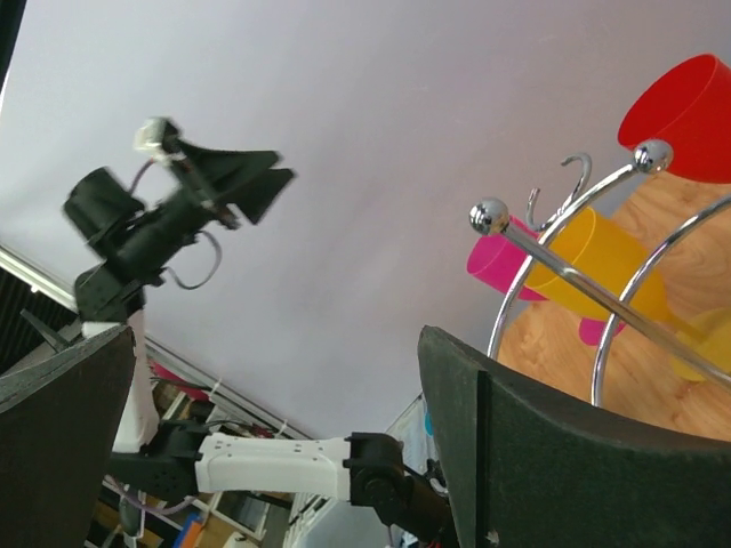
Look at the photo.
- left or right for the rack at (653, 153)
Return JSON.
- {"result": "right"}
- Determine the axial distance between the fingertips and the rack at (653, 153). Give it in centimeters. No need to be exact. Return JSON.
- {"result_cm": 8}
